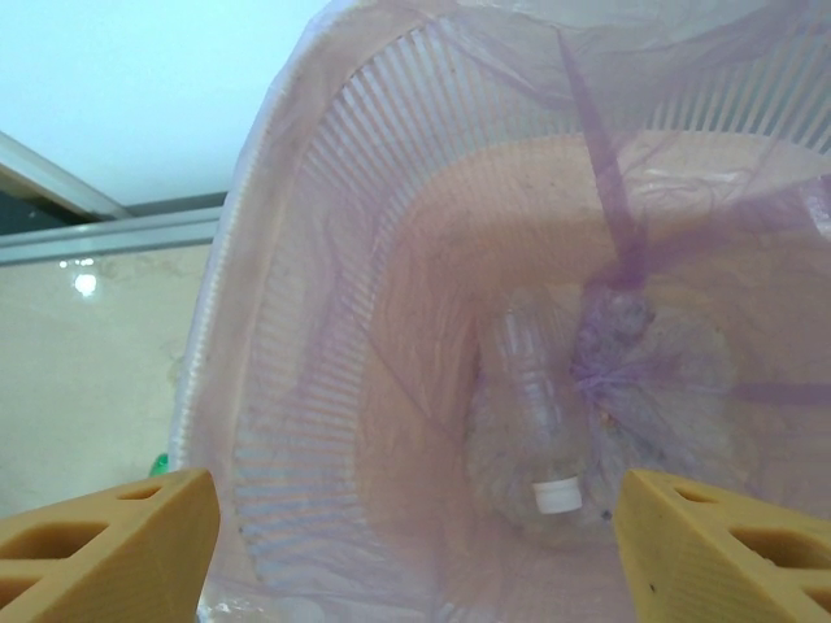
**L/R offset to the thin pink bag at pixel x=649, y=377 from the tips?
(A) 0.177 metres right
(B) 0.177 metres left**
(A) 0.177 metres right

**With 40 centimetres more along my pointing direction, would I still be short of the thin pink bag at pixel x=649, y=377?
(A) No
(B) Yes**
(A) No

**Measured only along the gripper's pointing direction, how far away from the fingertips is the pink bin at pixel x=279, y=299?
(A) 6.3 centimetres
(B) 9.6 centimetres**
(B) 9.6 centimetres

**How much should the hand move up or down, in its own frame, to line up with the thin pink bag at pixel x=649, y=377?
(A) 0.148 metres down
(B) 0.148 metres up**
(A) 0.148 metres down

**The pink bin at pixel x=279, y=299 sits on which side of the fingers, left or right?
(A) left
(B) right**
(A) left

